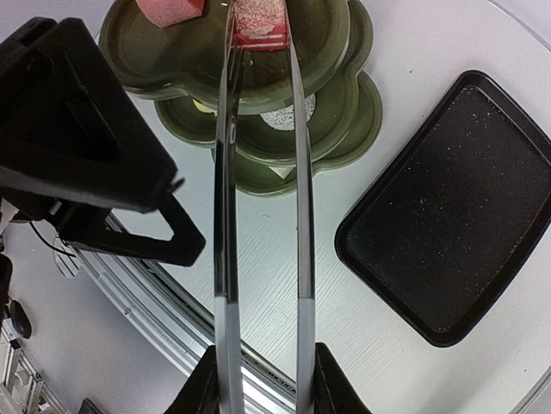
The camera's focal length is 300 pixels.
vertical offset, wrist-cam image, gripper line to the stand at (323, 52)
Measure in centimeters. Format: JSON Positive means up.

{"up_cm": 10.0}

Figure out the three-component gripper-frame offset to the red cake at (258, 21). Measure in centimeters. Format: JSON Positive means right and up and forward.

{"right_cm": -0.4, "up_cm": 11.5, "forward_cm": 10.3}

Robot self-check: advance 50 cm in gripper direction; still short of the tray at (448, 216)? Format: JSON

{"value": false}

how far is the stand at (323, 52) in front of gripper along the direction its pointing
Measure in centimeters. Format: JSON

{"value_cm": 11.8}

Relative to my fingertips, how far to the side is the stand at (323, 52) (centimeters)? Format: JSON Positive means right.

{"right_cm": 3.3}

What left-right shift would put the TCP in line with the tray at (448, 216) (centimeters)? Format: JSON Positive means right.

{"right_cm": 24.5}

